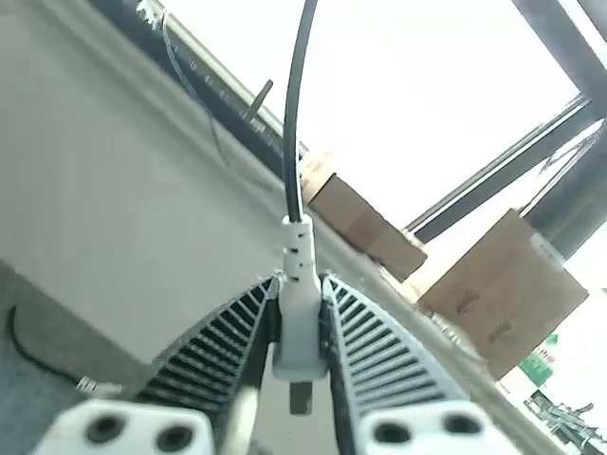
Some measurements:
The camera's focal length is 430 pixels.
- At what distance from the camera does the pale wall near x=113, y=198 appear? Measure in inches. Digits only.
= 24.0
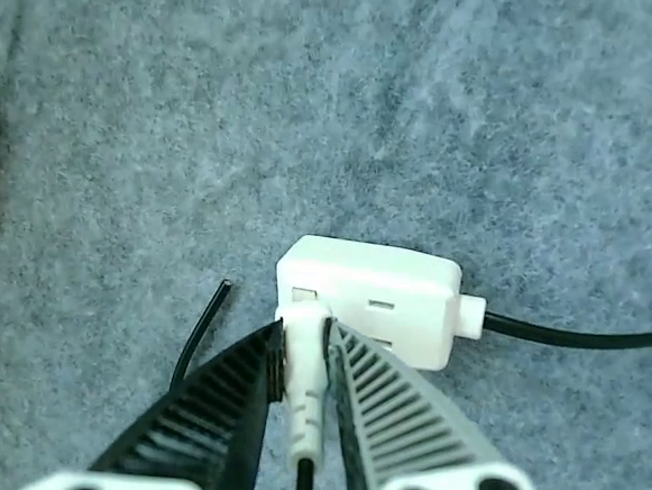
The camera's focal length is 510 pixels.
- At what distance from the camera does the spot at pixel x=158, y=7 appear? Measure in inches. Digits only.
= 6.2
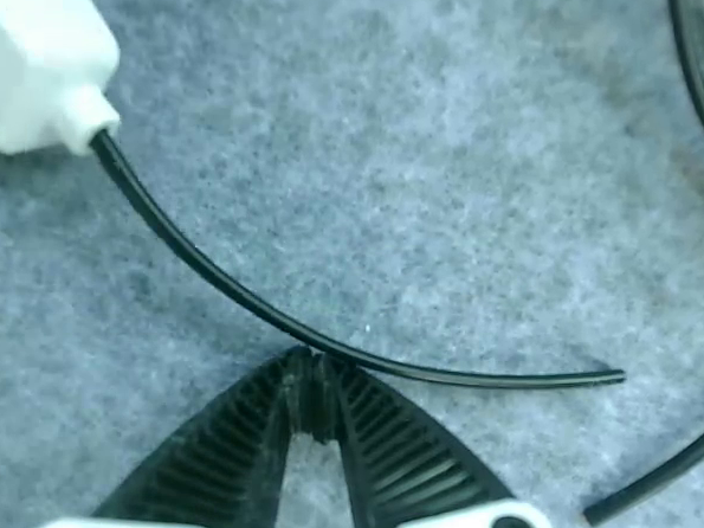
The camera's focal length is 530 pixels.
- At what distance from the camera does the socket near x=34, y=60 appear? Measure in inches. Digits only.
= 3.7
